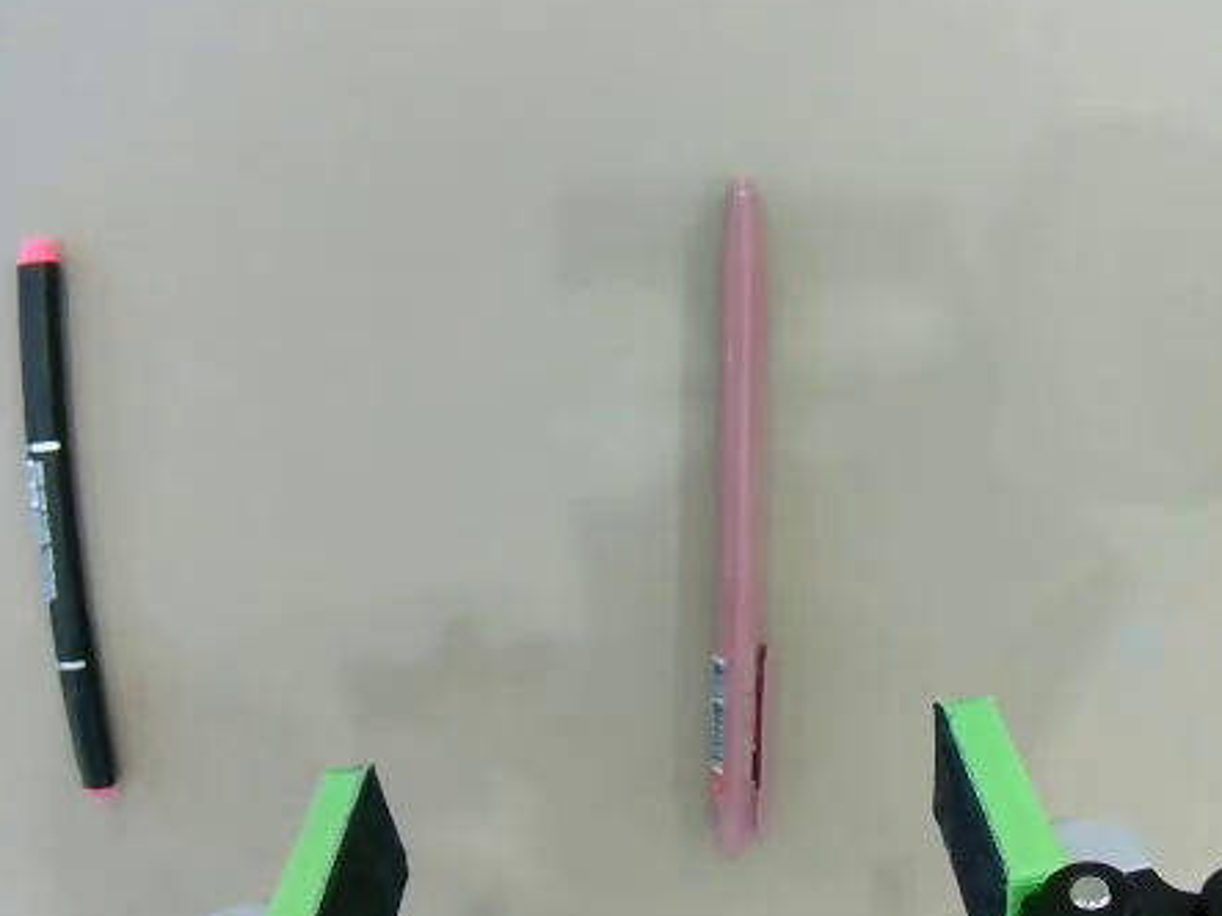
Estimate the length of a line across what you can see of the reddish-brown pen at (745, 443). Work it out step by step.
Actual size ≈ 14.3 cm
Opposite edges: (735, 848), (752, 186)
Apparent size = sqrt((752 - 735)^2 + (848 - 186)^2) = 662 px
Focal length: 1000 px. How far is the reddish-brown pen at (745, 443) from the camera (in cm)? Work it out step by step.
Depth = focal length * actual size / apparent size = 1000 * 14.3 / 662 = 21.6 cm
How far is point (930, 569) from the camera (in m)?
0.21
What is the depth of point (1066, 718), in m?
0.21
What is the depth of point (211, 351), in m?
0.21
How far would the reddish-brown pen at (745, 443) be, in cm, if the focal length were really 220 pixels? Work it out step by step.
Depth = focal length * actual size / apparent size = 220 * 14.3 / 662 = 4.8 cm
